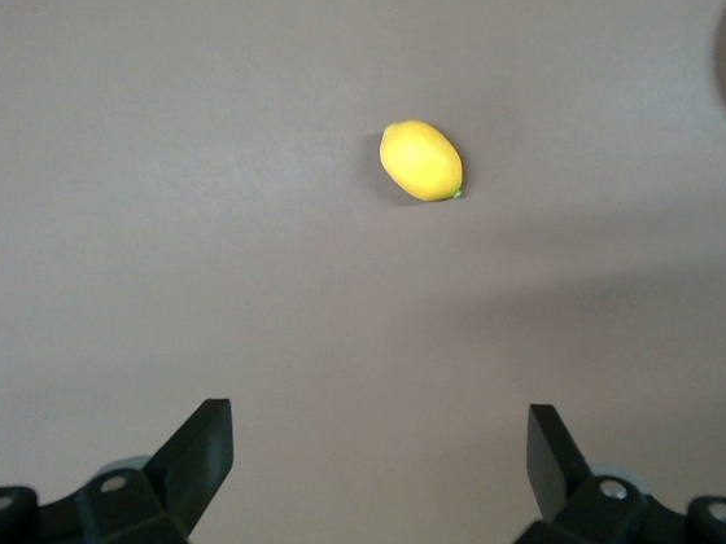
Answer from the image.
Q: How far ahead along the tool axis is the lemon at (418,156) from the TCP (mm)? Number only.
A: 301
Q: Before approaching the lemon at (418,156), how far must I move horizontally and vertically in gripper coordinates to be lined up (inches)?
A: right 0.6 and up 4.4
